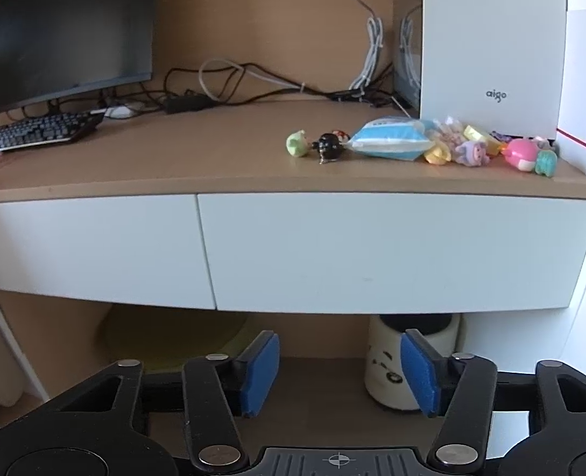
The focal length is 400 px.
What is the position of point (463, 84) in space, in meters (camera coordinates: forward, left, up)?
(0.460, -0.218, 0.203)

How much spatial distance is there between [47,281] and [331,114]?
22.34 inches

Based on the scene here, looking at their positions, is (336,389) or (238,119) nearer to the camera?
(238,119)

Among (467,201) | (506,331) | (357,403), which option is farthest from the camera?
(357,403)

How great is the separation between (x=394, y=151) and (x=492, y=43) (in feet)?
0.710

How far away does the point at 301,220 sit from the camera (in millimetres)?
427

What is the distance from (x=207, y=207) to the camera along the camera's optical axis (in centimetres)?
43.4

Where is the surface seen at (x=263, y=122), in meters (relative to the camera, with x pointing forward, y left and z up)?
(0.667, 0.053, 0.198)

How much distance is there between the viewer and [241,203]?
426 mm

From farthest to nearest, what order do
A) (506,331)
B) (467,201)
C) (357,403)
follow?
1. (357,403)
2. (506,331)
3. (467,201)

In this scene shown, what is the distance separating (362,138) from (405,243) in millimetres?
125

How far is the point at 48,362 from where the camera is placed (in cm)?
72.5

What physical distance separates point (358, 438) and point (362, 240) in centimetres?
76.1

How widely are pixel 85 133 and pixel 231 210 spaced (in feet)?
1.618

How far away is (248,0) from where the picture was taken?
0.799 m

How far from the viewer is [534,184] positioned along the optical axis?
371 mm

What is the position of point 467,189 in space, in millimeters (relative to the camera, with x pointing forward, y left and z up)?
(386, -181, 52)

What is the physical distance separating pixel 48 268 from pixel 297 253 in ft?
1.243

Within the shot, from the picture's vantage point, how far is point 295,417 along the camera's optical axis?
1043 mm

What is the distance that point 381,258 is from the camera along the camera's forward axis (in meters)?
0.436

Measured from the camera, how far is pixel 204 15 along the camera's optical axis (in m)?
0.823

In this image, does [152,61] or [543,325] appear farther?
[152,61]

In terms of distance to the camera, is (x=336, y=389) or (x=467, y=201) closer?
(x=467, y=201)
